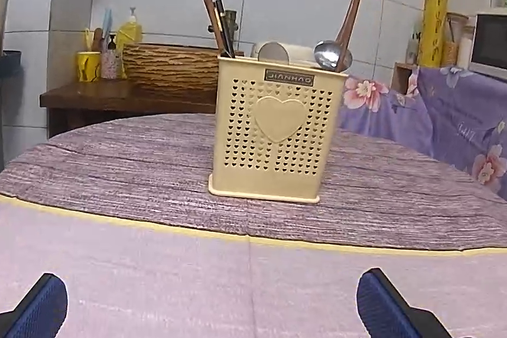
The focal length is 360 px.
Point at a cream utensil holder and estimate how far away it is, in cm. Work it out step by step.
Location: (279, 135)
Opposite edges: (216, 125), (332, 136)
Size in the image = sqrt((332 - 216)^2 + (136 - 125)^2) = 117 px
Physical size: about 13.0 cm
Distance = focal length * physical size / size in the image = 360 * 13.0 / 117 = 40.0 cm
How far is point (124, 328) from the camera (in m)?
0.209
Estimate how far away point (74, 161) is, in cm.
46.6
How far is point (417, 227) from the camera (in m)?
0.376
